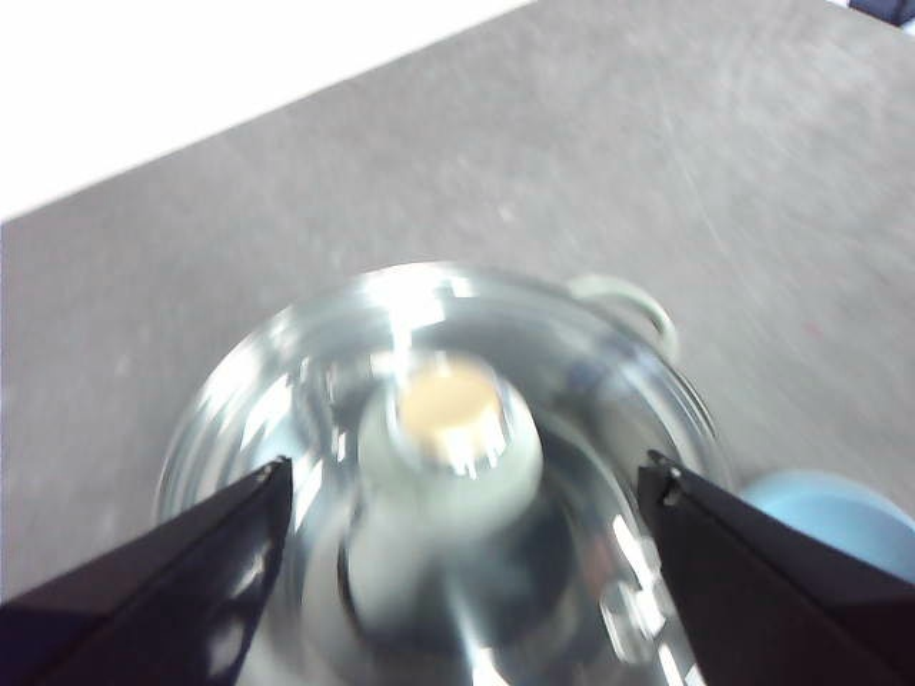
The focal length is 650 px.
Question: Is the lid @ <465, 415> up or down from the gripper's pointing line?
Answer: down

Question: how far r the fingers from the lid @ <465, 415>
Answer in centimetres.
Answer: 10.1

